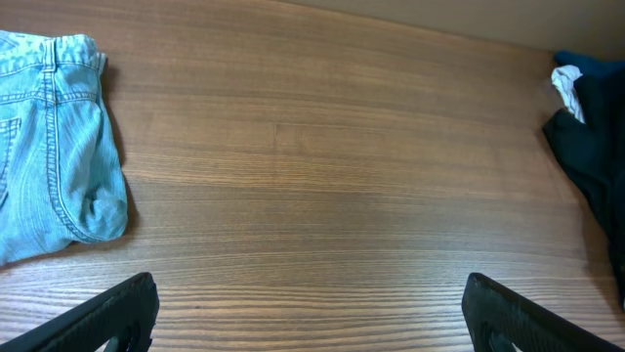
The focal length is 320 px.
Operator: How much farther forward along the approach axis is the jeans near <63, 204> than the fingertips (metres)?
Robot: 0.176 metres
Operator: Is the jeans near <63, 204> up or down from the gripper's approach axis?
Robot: Down
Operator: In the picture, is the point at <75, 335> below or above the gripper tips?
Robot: Below
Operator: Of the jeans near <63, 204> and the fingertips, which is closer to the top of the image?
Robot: The jeans near <63, 204>
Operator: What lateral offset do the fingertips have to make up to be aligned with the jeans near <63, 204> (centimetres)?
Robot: Left: 22.9 centimetres
